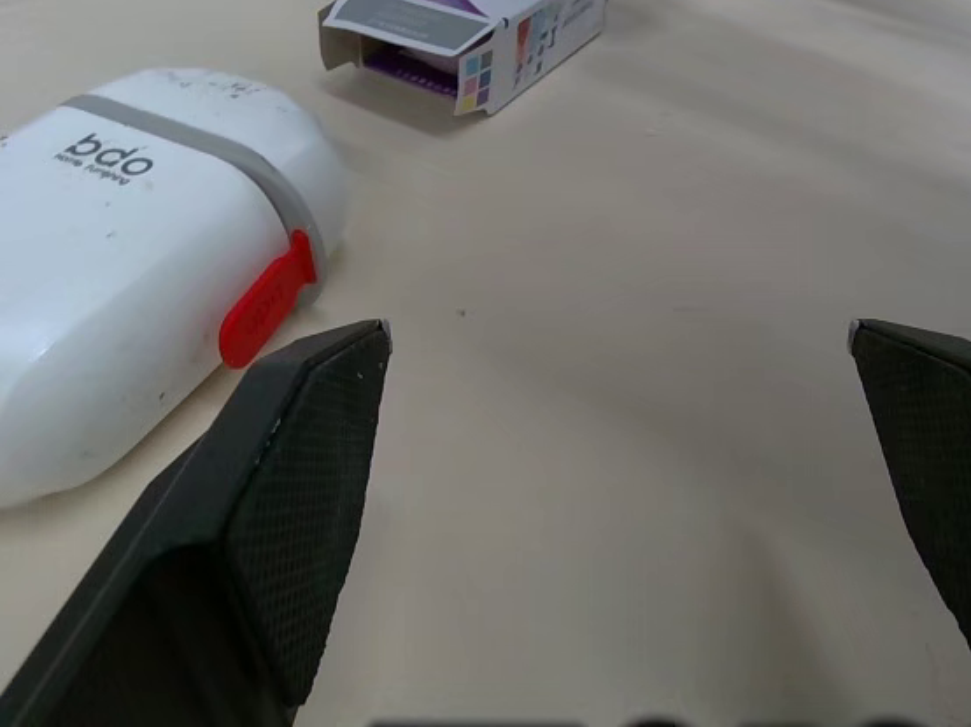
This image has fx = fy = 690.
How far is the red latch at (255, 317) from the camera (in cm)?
15.1
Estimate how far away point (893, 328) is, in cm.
9.4
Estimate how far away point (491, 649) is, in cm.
11.3
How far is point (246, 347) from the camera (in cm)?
14.1
